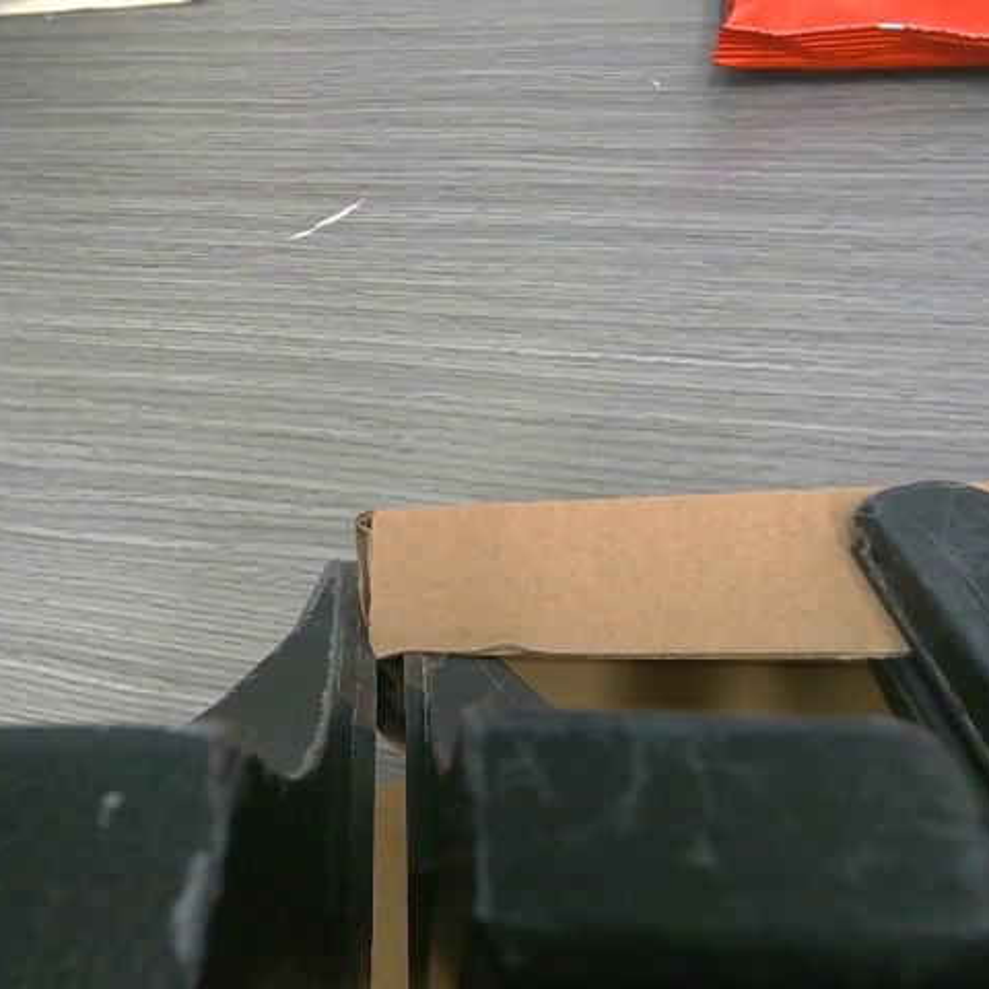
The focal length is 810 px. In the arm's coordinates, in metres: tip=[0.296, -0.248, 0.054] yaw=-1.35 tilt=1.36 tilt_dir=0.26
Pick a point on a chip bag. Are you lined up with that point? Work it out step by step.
Chip bag: pixel (765, 31)
Where the gripper would land, going straight down: (389, 598)
Error right in the picture ≈ 0.104 m
Error up in the picture ≈ 0.168 m
Picture right, in the arm's axes = (cos(yaw), sin(yaw)) = (cos(-1.35), sin(-1.35)) = (0.219, -0.976)
Picture up, in the arm's axes = (-sin(yaw), cos(yaw)) = (0.976, 0.219)
Move = error right · picture right + error up · picture up = 0.104 · (0.219, -0.976) + 0.168 · (0.976, 0.219) = (0.187, -0.065) m
New position = tip + move = (0.296, -0.248) + (0.187, -0.065) = (0.483, -0.313) m
Distance to move = √(0.187² + (-0.065)²) = 0.198 m
Lined up (within 0.02 m)? 0.198 ≥ 0.02, so no
